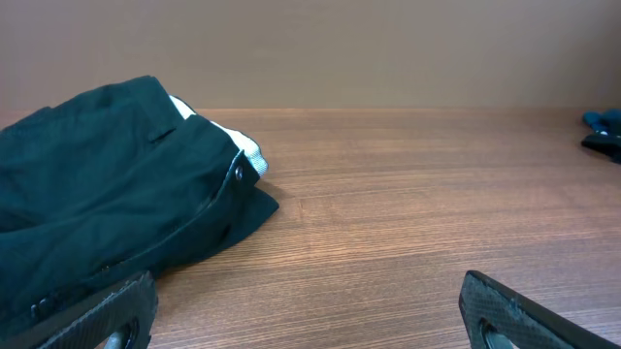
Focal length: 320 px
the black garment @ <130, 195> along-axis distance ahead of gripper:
16cm
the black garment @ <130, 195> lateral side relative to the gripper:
left
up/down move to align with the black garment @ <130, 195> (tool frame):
6cm down
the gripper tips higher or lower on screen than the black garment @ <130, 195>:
lower
